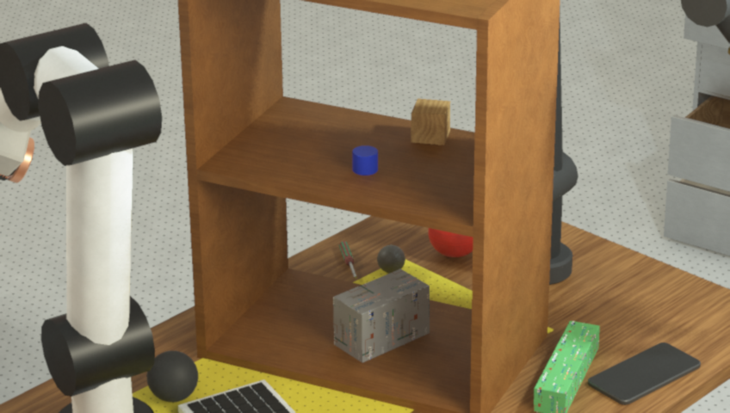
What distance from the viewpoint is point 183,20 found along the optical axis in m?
2.675

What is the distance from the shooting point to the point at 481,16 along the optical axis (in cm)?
249.5

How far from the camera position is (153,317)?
175.29 inches

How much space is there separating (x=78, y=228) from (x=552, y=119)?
0.677 metres

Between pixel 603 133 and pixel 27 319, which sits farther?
pixel 603 133

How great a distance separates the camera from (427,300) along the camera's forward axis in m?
2.913

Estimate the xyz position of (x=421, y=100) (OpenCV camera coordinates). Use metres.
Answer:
(0.078, -0.146, 2.852)

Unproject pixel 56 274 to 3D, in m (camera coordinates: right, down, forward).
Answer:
(-0.689, 0.151, 4.622)

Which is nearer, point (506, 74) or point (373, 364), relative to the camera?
point (506, 74)

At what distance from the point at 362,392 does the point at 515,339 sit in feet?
0.723

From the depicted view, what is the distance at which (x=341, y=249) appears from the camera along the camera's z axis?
3.170 m

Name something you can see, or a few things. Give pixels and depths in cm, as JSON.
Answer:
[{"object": "ball", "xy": [172, 376], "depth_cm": 277.2}, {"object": "cylinder", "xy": [365, 160], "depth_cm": 274.2}]

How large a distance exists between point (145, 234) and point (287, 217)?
335mm

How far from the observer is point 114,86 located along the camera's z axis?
2414 mm

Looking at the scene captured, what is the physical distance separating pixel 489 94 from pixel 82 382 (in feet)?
2.058

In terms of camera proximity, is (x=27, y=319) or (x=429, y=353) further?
(x=27, y=319)

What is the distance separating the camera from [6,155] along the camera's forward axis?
270.7cm

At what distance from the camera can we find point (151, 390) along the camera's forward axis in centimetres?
279.3
